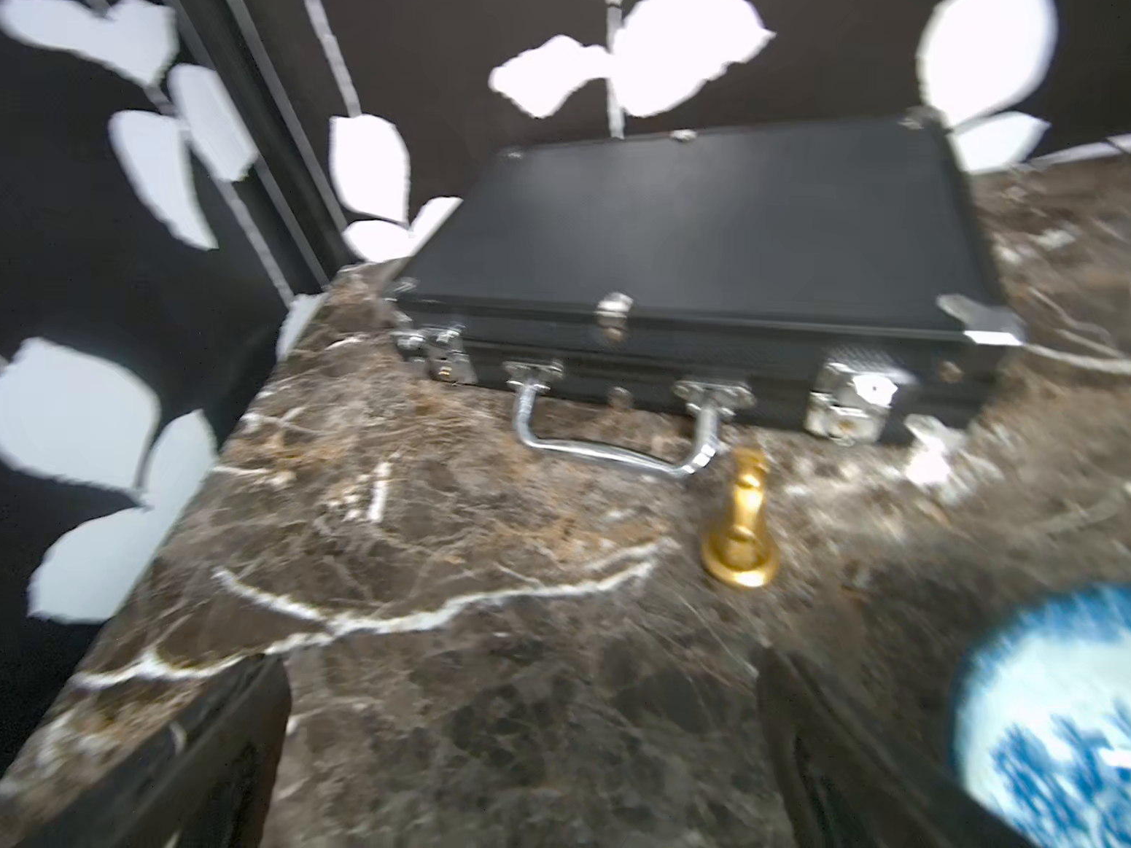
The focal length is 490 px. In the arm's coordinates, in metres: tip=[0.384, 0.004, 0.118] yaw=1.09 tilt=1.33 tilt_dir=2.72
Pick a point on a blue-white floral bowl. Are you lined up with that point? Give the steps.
Blue-white floral bowl: pixel (1095, 694)
Where the gripper would land if it went straight down: (586, 805)
Error right in the picture: about 0.145 m
Error up in the picture: about 0.012 m
Picture right, in the arm's axes = (cos(yaw), sin(yaw)) = (cos(1.09), sin(1.09)) = (0.462, 0.887)
Picture up, in the arm's axes = (-sin(yaw), cos(yaw)) = (-0.887, 0.462)
Move = error right * picture right + error up * picture up = 0.145 * (0.462, 0.887) + 0.012 * (-0.887, 0.462) = (0.056, 0.134) m
Target = tip + move = (0.384, 0.004) + (0.056, 0.134) = (0.440, 0.138) m
Length of the move = sqrt(0.056^2 + 0.134^2) = 0.145 m
Lined up (within 0.02 m)? 0.145 >= 0.02, so no
